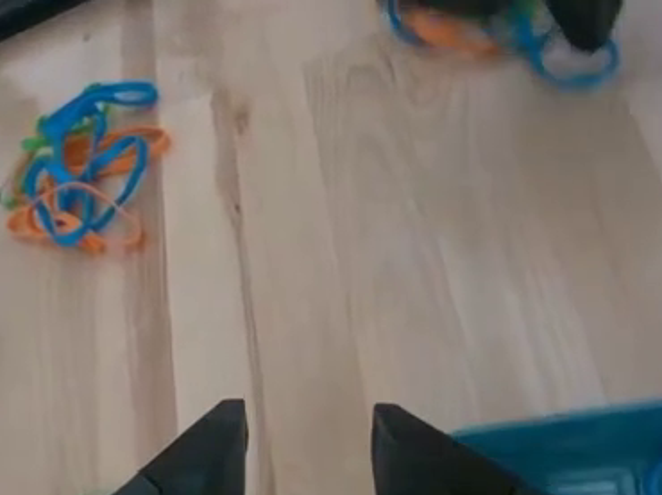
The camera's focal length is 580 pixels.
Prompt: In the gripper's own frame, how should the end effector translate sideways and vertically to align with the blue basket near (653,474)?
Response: 131 mm right; 67 mm down

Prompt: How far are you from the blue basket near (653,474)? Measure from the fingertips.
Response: around 166 mm

